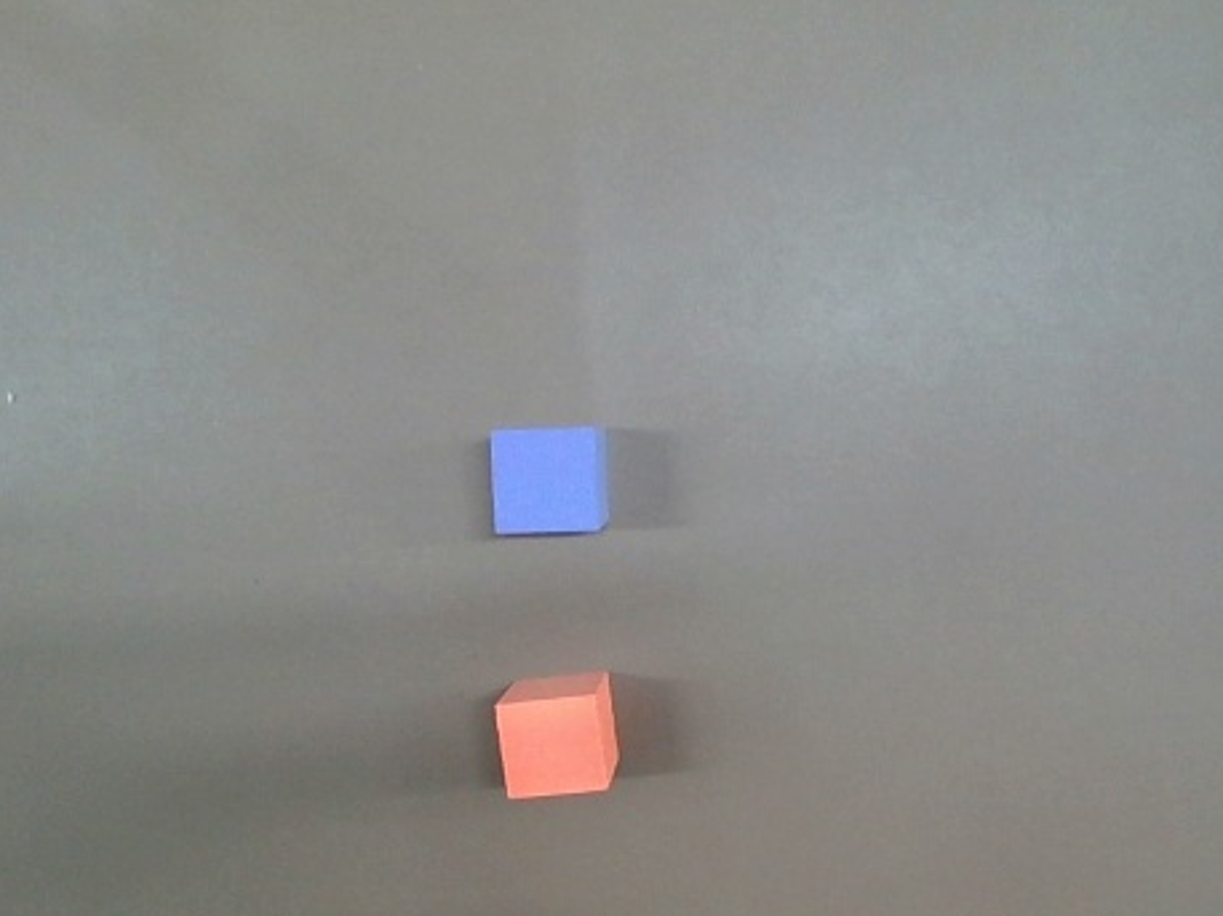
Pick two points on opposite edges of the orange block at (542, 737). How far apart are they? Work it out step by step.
True span: about 6.9 cm
Opposite edges: (501, 742), (615, 729)
Span in pixels = sqrt((615 - 501)^2 + (742 - 729)^2) = 115 px
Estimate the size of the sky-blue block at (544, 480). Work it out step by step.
True span: about 6.5 cm
Opposite edges: (492, 480), (604, 480)
Span in pixels = 604 - 492 = 112 px
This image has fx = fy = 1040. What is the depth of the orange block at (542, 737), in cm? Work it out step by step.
Depth = focal length * true span / span in pixels = 1040 * 6.9 / 115 = 62.4 cm
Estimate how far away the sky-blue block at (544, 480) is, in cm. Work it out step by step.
Depth = focal length * true span / span in pixels = 1040 * 6.5 / 112 = 60.4 cm
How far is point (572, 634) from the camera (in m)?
0.676
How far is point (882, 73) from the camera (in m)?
0.617
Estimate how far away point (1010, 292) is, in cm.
63.9
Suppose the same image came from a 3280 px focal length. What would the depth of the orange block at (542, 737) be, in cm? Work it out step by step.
Depth = focal length * true span / span in pixels = 3280 * 6.9 / 115 = 196.8 cm
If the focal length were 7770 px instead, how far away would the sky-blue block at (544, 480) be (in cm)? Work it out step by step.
Depth = focal length * true span / span in pixels = 7770 * 6.5 / 112 = 450.9 cm
